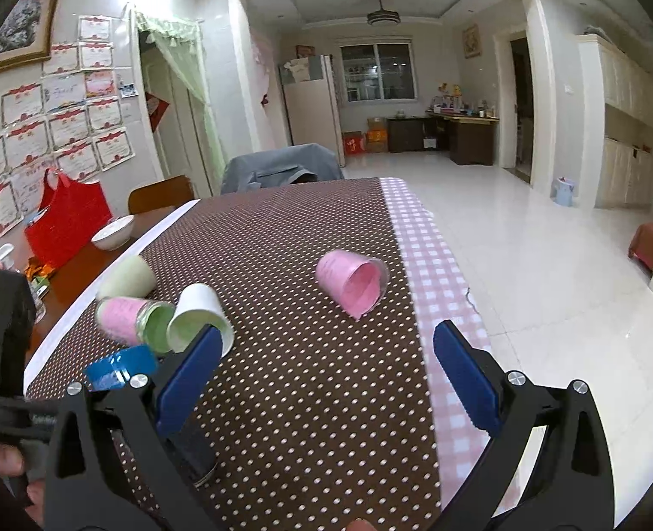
Q1. Need to know if point (536,175) is further from the camera than point (378,142). Return a boolean.
A1. false

Q2. Say whether point (472,203) is located less than 1m from the camera that shot this. Return a boolean.
A2. false

Q3. Could you figure out which of point (504,149) and point (522,271) is farther away?
A3. point (504,149)

Q4. Please report the distance between the lens and point (311,69).
A4. ~3.05m

